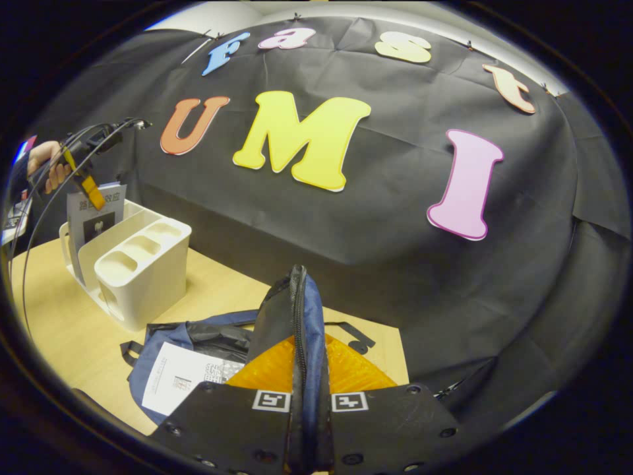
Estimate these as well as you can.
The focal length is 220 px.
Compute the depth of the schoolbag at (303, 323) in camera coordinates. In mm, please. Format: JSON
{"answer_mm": 124}

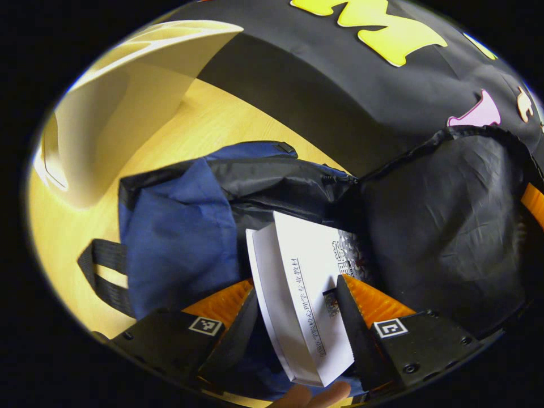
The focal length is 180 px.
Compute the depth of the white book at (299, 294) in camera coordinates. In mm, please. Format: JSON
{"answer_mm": 103}

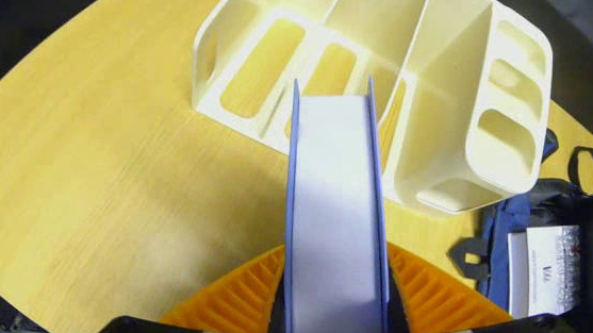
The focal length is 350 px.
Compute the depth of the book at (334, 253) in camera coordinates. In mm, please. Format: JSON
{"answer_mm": 118}

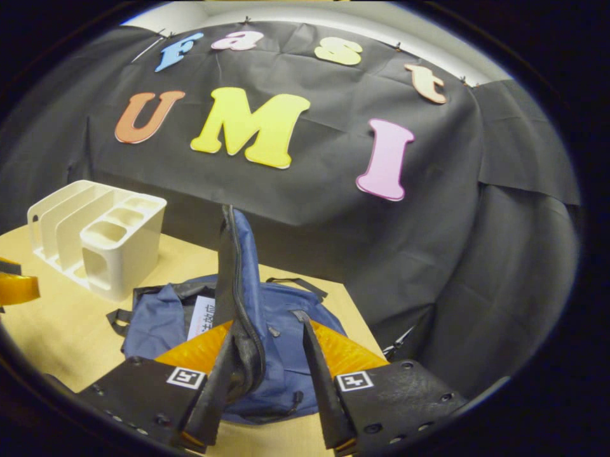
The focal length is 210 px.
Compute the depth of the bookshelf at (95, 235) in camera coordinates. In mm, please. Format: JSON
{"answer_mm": 239}

